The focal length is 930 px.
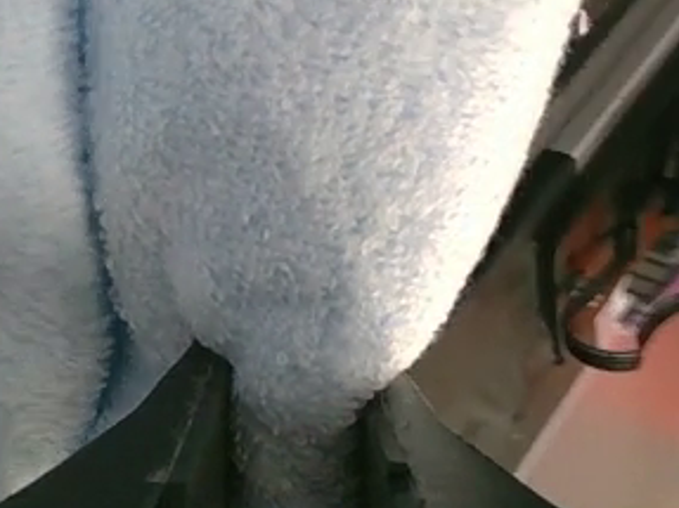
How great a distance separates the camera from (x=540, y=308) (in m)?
0.34

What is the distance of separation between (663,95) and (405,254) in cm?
25.4

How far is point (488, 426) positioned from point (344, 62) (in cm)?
25.1

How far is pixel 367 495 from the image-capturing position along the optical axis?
110 mm

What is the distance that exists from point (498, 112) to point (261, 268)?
3.7 cm

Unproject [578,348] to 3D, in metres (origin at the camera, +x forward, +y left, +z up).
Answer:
(0.364, -0.093, -0.037)

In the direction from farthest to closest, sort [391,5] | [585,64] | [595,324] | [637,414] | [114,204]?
[637,414] > [595,324] > [585,64] > [114,204] > [391,5]

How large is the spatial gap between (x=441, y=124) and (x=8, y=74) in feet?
0.21

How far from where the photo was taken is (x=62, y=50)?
0.14 metres

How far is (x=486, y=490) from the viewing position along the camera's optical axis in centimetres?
8.5

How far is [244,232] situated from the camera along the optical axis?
124mm

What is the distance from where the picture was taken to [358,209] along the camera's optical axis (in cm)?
11.8

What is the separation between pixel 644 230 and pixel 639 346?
68mm

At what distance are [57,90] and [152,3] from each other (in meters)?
0.03

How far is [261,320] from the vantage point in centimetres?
12.5

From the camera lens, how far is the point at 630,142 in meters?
0.34

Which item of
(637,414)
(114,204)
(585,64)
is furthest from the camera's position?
(637,414)

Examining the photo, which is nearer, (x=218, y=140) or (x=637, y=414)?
(x=218, y=140)

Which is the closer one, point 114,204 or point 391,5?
point 391,5

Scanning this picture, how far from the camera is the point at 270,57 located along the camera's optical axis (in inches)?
4.56

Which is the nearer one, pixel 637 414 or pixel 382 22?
pixel 382 22

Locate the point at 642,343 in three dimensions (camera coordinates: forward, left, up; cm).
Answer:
(42.2, -13.7, -4.1)

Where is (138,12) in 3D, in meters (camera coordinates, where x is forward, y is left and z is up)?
(0.127, 0.028, 0.034)
